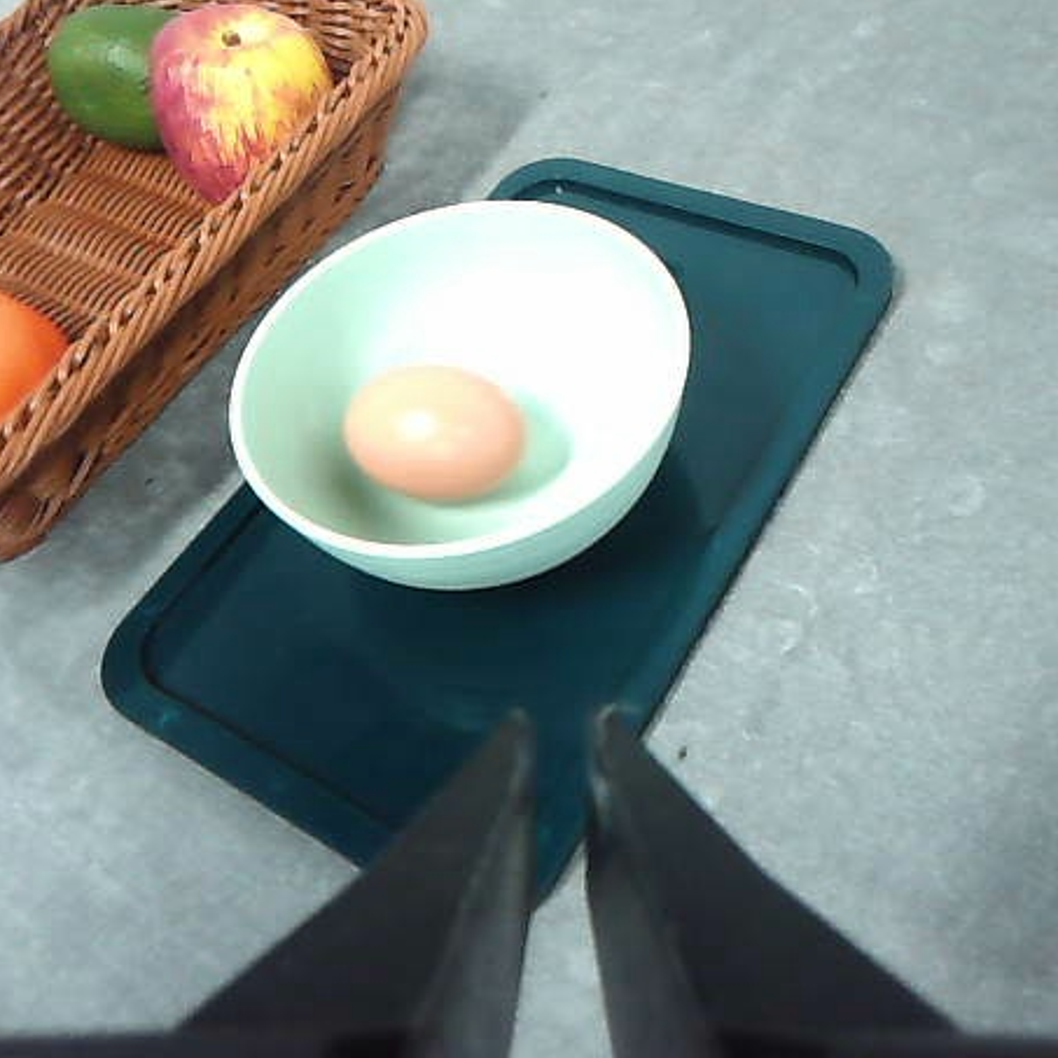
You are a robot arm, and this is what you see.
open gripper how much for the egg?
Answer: Around 55mm.
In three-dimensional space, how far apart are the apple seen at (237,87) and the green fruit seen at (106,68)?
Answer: Around 86mm.
